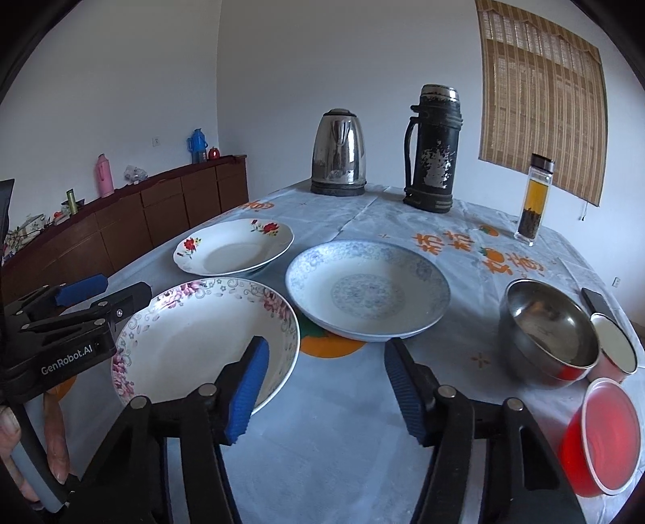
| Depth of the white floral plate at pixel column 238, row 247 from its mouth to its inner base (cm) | 2.4 |
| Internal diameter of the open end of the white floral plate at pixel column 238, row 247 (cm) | 15.6 |
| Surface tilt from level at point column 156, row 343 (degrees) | 19 |
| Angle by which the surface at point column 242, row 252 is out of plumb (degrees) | 89 |
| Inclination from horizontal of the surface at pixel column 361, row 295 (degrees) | 2 |
